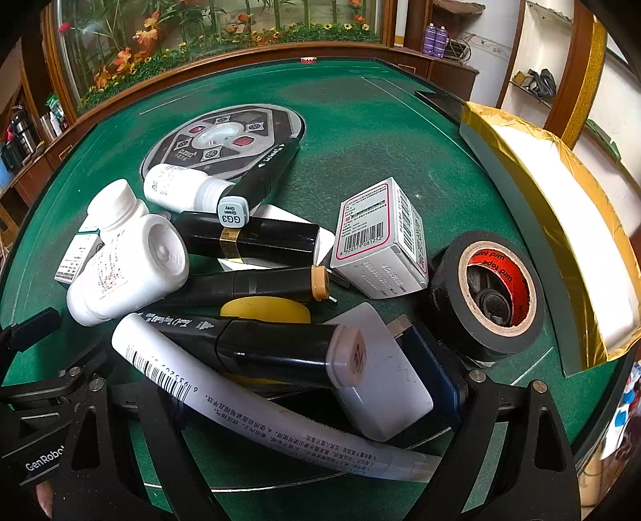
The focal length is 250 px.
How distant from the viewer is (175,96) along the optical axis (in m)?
0.378

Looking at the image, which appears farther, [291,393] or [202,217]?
[202,217]

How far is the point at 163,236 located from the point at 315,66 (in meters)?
0.561

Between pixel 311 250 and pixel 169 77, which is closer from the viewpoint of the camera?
pixel 311 250

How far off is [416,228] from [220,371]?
0.368ft

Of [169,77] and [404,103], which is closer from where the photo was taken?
[404,103]

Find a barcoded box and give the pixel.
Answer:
(381, 241)

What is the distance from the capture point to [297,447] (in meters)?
0.063

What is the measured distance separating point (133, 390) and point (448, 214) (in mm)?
226

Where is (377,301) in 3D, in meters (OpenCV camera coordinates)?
(0.034, 0.022, 0.135)

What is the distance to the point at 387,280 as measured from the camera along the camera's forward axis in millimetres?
115

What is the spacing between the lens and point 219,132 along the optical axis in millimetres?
251

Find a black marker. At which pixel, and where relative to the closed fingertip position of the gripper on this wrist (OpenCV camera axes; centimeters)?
(277, 349), offset (-1.2, -1.3, -6.4)

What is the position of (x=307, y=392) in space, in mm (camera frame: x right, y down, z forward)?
(-4, 61, 106)

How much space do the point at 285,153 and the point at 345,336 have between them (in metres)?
0.165

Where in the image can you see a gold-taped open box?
(561, 225)

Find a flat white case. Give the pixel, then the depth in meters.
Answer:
(385, 385), 0.079 meters

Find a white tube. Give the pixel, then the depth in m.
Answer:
(281, 413), 0.068 m

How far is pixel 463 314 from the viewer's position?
9.1 cm

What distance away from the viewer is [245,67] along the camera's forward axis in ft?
1.464

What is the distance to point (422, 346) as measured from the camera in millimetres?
87

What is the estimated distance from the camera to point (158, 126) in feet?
0.958
